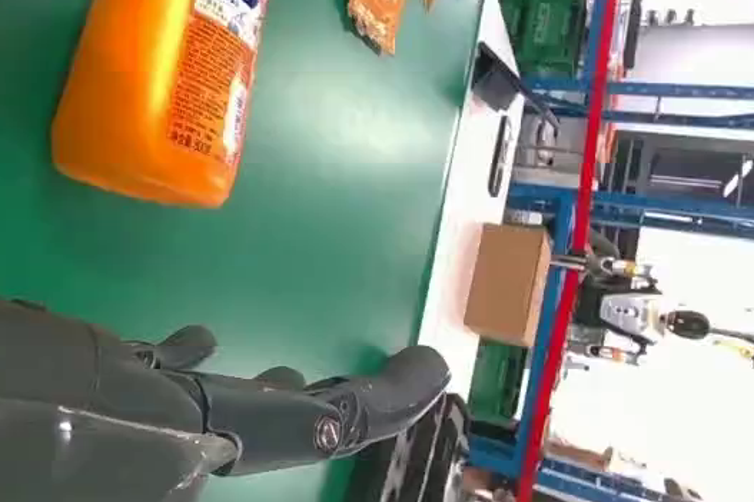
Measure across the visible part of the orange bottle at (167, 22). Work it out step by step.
Physical span ≈ 7.8 cm
Opposite edges: (91, 8), (258, 40)
Apparent span = √((258 - 91)² + (40 - 8)²) = 170 px
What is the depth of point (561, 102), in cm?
267.3
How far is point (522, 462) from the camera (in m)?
2.30
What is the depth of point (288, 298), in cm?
52.9
